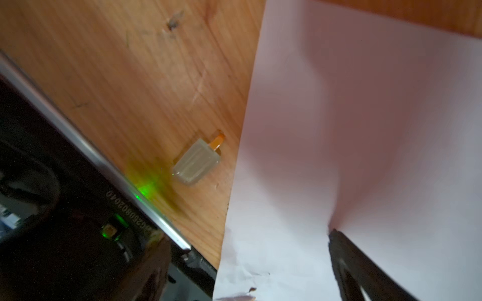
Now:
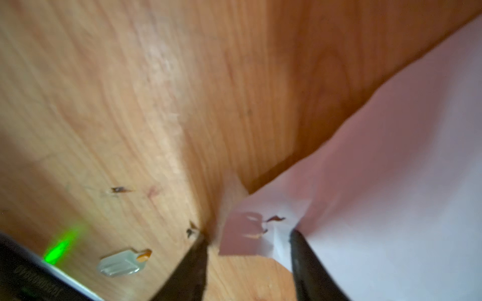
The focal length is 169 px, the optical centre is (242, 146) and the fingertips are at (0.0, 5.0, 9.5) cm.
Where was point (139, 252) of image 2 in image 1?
[211, 140]
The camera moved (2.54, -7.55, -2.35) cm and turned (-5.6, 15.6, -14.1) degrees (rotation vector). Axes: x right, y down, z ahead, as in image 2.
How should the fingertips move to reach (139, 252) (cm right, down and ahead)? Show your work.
Match in image 1: (211, 140)
Lens distortion: small
Without the rotation = (211, 140) rotated by (5.6, -15.6, 14.1) degrees = (164, 108)
Disparity in y = 108 - 252 = -144 px
Pixels from centre = 108 - 146 = -38 px
Depth = (focal length × move down - pixels from centre × move ahead) / disparity = (169 × (-7.55) - (-38) × (-2.35)) / (-144) = (-1275.95 - 89.3) / (-144) = -1365.25 / (-144) = 9.5 cm
Right of the camera ≈ -5.8 cm
Down from the camera ≈ 5.6 cm
From the fingertips = (right, down, depth) - fingertips = (-5.8, 5.6, 9.5) - (0.0, 5.0, 9.5) = (-5.8, 0.6, 0.0) cm
Would closing now pinch that exact spot? no
